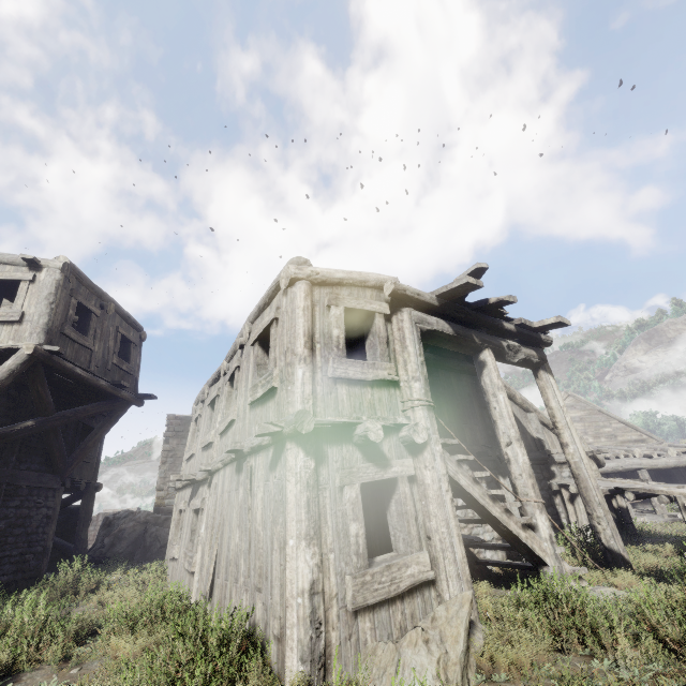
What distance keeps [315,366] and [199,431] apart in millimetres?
7283

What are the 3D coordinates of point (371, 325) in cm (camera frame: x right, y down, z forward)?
(53, -33, 634)

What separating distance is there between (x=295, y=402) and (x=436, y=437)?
242cm

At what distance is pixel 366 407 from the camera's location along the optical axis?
17.6 feet

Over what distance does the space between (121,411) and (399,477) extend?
465 inches

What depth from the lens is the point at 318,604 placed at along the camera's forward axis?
370cm

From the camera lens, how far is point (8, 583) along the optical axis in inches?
382

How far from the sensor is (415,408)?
18.6 feet

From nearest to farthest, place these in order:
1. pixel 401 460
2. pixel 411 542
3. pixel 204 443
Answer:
pixel 411 542 → pixel 401 460 → pixel 204 443

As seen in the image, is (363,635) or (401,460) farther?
(401,460)

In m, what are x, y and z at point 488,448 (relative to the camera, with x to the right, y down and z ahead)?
(4.01, 2.92, 9.48)

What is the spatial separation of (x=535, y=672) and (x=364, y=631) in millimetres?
1715

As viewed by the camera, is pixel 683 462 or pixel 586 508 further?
pixel 683 462

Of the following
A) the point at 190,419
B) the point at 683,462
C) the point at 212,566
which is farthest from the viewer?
the point at 190,419

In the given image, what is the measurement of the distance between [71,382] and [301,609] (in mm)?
11290

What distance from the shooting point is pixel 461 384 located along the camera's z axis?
9992 millimetres

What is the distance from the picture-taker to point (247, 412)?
21.3 feet

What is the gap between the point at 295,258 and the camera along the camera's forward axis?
610 cm

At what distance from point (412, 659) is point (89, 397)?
12.9 m

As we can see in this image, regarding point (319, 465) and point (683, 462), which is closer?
point (319, 465)

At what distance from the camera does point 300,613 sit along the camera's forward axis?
3596mm

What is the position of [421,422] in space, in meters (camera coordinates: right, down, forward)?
(1.27, 1.29, 5.54)

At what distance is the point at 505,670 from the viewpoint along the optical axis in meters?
3.45
